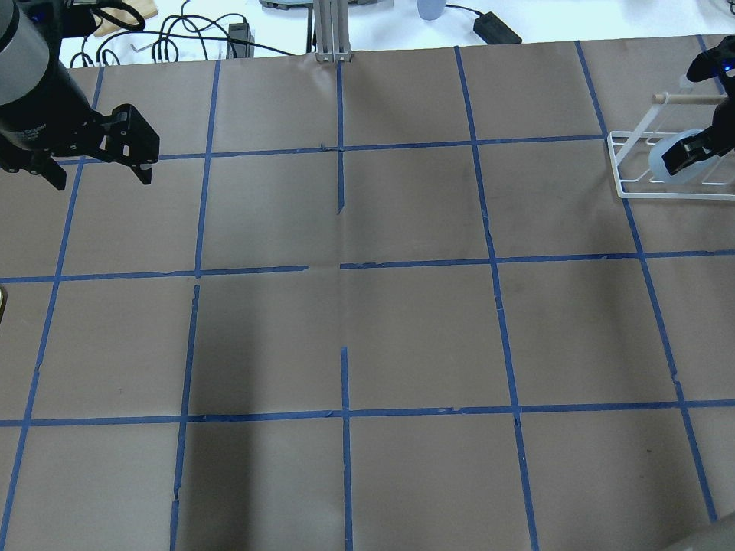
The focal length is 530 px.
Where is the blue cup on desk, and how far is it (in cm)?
(430, 10), 119.1 cm
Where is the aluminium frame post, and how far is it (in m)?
(332, 21), 0.977 m
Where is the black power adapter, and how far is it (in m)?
(488, 27), 1.164 m
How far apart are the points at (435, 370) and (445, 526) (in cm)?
21.2
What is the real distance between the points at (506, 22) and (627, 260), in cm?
63.6
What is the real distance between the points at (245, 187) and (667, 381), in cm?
73.6
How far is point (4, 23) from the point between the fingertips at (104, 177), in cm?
22.3
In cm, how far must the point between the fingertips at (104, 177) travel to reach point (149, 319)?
35.3
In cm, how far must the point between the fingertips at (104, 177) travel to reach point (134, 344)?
36.1
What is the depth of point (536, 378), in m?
0.79
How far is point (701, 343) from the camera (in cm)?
79.9
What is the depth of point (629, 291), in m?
0.84
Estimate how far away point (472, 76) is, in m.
1.04
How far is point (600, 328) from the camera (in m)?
0.82
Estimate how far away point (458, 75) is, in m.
1.04
